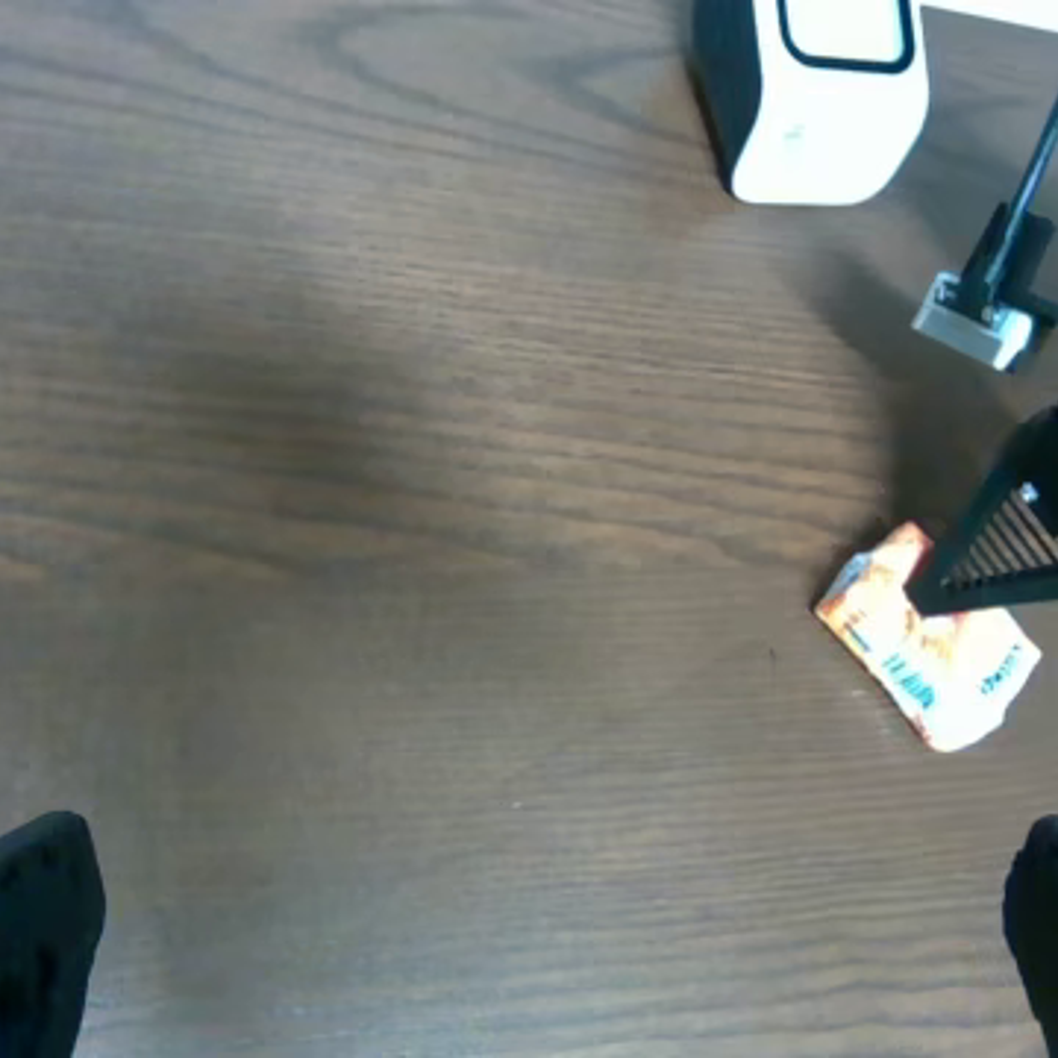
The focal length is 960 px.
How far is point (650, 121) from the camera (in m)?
0.459
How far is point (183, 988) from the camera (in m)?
0.273
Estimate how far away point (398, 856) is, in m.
0.303
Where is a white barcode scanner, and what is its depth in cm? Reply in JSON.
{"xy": [812, 63], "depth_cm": 40.6}
